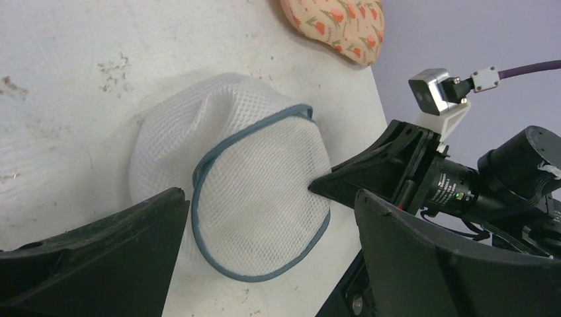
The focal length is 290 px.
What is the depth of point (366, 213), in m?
0.127
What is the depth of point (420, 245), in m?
0.078
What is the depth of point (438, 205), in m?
0.291
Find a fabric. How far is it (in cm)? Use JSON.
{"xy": [230, 146], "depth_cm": 21.6}
